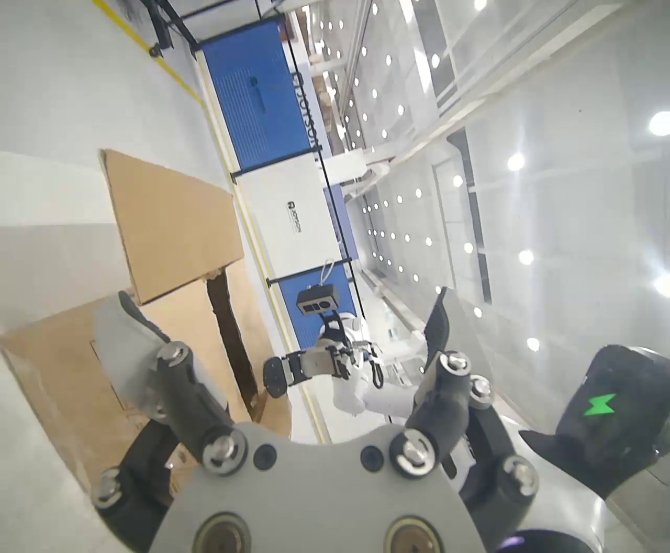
Prompt: Estimate the distance that separates the spot at pixel x=289, y=120 and the spot at pixel x=98, y=296.
A) 6.7 m
B) 1.4 m
C) 3.1 m
Response: C) 3.1 m

Prompt: Less than 1 m between the lens and the spot at pixel x=259, y=195?
A) No
B) Yes
Response: A) No

Prompt: Checking: how far is the spot at pixel x=255, y=58 from my camera right now?
A) 1.3 m
B) 2.7 m
Response: B) 2.7 m

Prompt: Depth estimate for the spot at pixel x=269, y=283, please.
A) 3.2 m
B) 0.8 m
C) 0.4 m
D) 1.6 m
Response: A) 3.2 m

Prompt: With the spot at pixel x=257, y=338 as zero, what's the depth of the spot at pixel x=133, y=106?
A) 1.0 m
B) 2.0 m
C) 0.5 m
Response: A) 1.0 m

Prompt: How far does the camera sit from the spot at pixel x=289, y=120?
A) 4.7 m
B) 2.8 m
C) 1.0 m
D) 1.7 m
Response: B) 2.8 m

